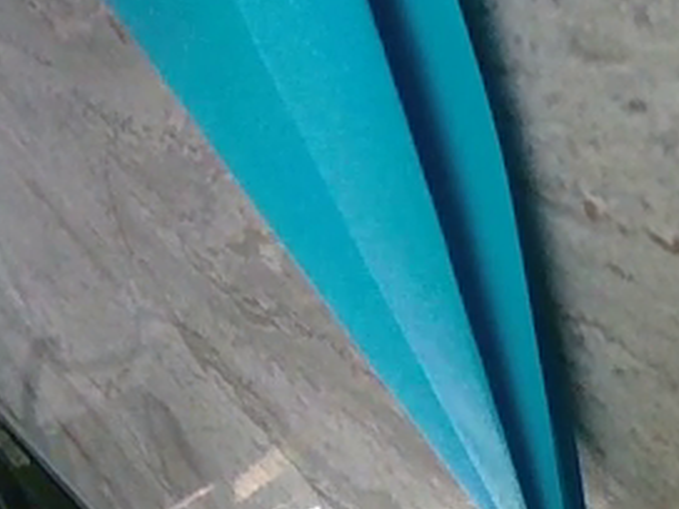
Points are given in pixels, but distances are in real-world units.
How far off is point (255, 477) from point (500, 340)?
107 mm

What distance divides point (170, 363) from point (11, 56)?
0.219 ft

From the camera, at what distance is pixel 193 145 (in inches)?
5.51

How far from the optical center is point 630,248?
0.073 meters

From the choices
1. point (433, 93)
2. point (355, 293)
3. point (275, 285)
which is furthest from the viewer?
point (275, 285)

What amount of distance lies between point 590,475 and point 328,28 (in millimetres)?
49

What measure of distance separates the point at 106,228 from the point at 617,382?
0.133m

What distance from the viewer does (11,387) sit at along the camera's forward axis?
40.2 centimetres

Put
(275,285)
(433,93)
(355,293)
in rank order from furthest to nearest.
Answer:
(275,285)
(355,293)
(433,93)

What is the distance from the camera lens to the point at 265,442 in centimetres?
17.0

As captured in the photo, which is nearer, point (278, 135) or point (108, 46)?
point (278, 135)

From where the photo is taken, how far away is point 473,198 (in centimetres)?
8.3

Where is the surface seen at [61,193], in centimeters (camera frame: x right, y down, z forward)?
(-5.6, -1.3, 21.1)

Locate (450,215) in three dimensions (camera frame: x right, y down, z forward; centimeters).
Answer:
(1.0, -0.3, 8.6)

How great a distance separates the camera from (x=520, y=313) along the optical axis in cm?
8.4

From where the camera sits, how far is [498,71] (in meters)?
0.078

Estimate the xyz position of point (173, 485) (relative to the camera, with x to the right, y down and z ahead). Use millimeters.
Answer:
(-38, 55, 241)

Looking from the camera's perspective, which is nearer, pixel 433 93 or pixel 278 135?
pixel 433 93

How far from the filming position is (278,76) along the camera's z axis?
4.08 inches

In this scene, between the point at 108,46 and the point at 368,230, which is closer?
the point at 368,230

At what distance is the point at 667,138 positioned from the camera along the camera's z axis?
66 mm

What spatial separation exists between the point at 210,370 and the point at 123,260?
0.031 meters
